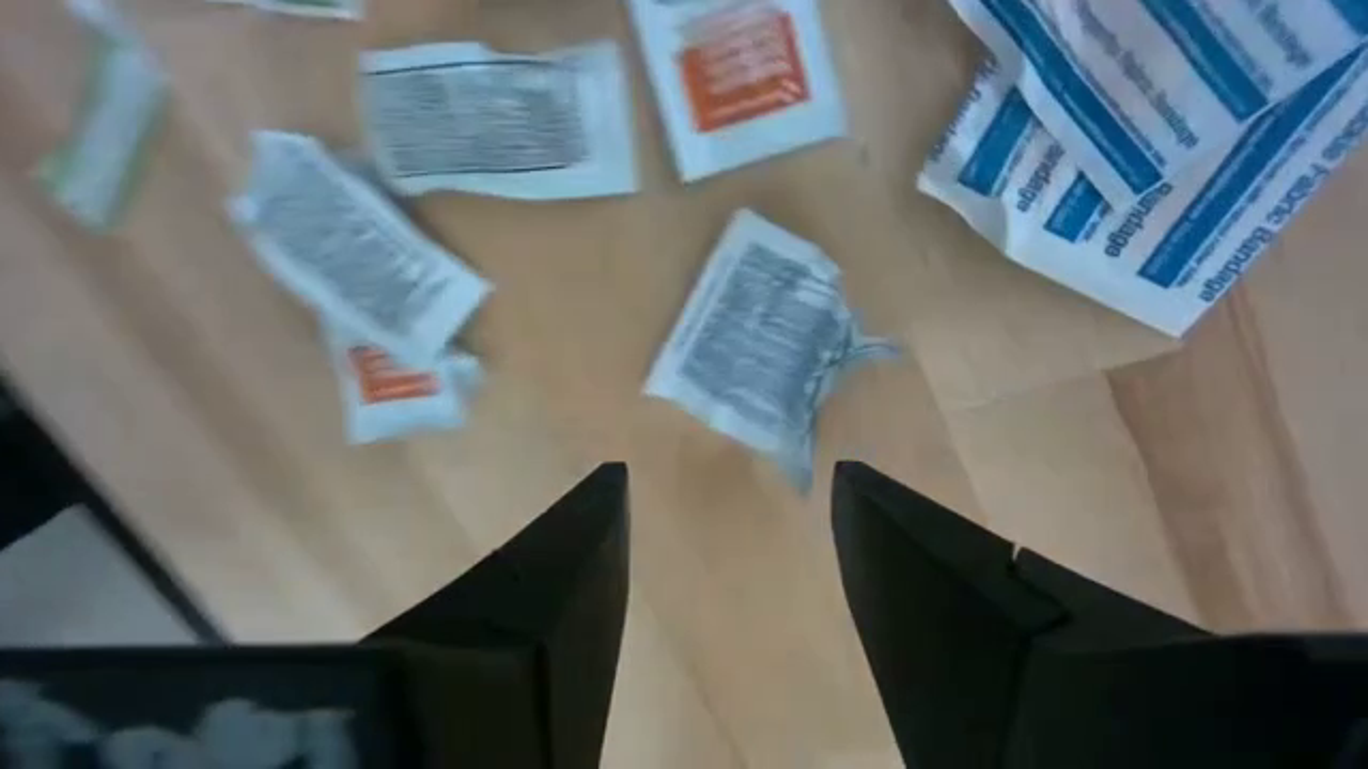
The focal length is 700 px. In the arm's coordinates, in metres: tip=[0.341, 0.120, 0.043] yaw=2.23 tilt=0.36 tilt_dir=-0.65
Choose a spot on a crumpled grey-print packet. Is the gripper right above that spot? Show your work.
Crumpled grey-print packet: at (759, 342)
Spot straight below the gripper: (804, 379)
Gap right in the picture ~ -0.009 m
Gap up in the picture ~ 0.007 m
Picture right, in the arm's axes = (cos(yaw), sin(yaw)) = (cos(2.23), sin(2.23)) = (-0.612, 0.790)
Picture up, in the arm's axes = (-sin(yaw), cos(yaw)) = (-0.790, -0.612)
Move = gap right * picture right + gap up * picture up = -0.009 * (-0.612, 0.790) + 0.007 * (-0.790, -0.612) = (0.000, -0.011) m
Target = tip + move = (0.341, 0.120) + (0.000, -0.011) = (0.341, 0.109) m
Distance to move = sqrt(0.000**2 + (-0.011)**2) = 0.011 m
Lined up (within 0.02 m)? 0.011 < 0.02, so yes
